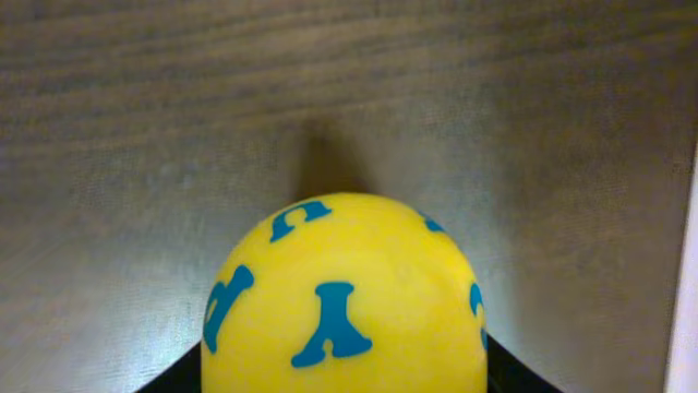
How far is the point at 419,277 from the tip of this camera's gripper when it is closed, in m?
0.042

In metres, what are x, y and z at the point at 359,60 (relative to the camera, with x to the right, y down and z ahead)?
(0.003, -0.039, 0.101)

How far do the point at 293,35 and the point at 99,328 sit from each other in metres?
0.117

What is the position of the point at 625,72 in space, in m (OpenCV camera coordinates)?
(0.082, -0.037, 0.104)

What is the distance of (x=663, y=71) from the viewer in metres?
0.104

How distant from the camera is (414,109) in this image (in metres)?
0.105

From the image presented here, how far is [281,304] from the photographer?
5.4 cm

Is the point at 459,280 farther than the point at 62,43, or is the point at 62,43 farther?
the point at 62,43

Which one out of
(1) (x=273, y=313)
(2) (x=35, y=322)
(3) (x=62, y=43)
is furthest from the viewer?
(2) (x=35, y=322)

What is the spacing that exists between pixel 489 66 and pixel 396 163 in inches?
1.52

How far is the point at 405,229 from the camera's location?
66 millimetres

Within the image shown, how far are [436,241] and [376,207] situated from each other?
0.013 metres

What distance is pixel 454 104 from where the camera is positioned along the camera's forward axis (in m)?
0.105

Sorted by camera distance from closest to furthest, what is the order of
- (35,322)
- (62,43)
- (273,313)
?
(273,313)
(62,43)
(35,322)

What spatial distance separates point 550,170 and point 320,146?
73mm

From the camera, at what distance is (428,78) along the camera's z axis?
0.337 feet

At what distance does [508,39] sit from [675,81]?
0.176 feet

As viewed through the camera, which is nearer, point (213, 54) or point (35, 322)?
point (213, 54)

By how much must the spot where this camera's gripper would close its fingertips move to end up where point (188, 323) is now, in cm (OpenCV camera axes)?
(-5.5, 1.0, 2.7)

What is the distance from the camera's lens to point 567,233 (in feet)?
0.388

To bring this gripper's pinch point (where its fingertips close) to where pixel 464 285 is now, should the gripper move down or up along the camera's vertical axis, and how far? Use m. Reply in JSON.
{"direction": "up", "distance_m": 0.017}

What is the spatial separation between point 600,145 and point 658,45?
1.23 inches

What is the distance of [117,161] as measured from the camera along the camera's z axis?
106 mm

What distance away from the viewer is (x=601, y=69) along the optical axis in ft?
0.340

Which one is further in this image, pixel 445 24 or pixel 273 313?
pixel 445 24

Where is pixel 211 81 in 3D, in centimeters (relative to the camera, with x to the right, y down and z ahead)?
(-4.0, -3.3, 10.1)

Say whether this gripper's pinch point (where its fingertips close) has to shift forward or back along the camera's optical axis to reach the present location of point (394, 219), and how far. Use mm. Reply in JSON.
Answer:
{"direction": "back", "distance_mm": 29}
